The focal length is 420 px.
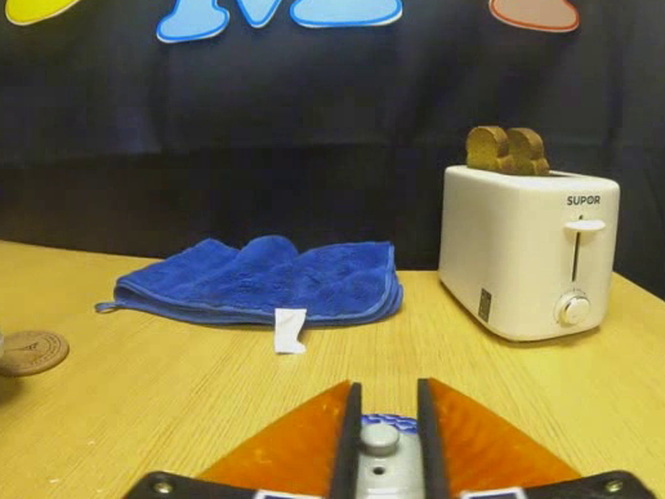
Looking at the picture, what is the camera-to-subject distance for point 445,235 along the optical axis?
0.476 metres

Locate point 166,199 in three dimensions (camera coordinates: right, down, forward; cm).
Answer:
(-24.8, -7.9, 57.1)

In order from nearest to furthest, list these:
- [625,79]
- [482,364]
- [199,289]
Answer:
[482,364]
[199,289]
[625,79]

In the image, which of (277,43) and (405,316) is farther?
(277,43)

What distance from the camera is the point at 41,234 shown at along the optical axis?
596 millimetres

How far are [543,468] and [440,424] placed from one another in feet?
0.120

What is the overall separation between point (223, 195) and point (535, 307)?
43.6 centimetres

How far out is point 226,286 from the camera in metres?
0.407

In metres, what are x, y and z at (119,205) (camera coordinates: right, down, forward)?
(-0.335, -0.068, 0.575)

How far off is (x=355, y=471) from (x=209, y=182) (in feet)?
1.739

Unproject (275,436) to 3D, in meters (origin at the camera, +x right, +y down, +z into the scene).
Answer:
(-0.018, 0.061, 0.106)

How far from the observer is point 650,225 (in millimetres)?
479

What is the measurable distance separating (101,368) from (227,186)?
344 millimetres

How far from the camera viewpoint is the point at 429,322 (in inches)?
15.56

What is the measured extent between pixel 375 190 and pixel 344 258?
0.136 metres

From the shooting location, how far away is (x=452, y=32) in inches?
18.58

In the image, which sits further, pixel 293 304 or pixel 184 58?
pixel 184 58

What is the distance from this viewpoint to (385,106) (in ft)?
1.673

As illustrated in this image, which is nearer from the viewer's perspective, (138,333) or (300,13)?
(138,333)

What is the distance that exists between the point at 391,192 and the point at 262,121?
209 mm

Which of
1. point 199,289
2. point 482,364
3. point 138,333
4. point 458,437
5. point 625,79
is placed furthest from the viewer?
point 625,79

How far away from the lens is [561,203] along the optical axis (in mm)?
287

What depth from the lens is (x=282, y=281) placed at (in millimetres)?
413
